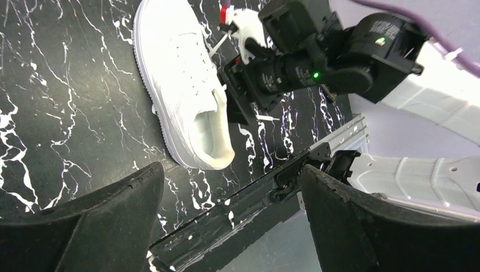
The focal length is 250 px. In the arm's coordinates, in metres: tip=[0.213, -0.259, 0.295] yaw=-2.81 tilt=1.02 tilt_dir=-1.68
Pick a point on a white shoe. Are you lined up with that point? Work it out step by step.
White shoe: pixel (185, 90)
Spot straight below the gripper: (130, 149)
Gap right in the image ≈ 0.052 m
Gap up in the image ≈ 0.085 m
Image right, in the arm's axes = (cos(yaw), sin(yaw)) = (cos(-2.81), sin(-2.81)) = (-0.946, -0.326)
Image up, in the arm's axes = (-sin(yaw), cos(yaw)) = (0.326, -0.946)
Move = gap right × image right + gap up × image up = 0.052 × (-0.946, -0.326) + 0.085 × (0.326, -0.946) = (-0.021, -0.097) m
Goal = tip + move = (0.213, -0.259) + (-0.021, -0.097) = (0.192, -0.356) m
Length of the move = √((-0.021)² + (-0.097)²) = 0.099 m
Lined up (within 0.02 m)? 0.099 ≥ 0.02, so no
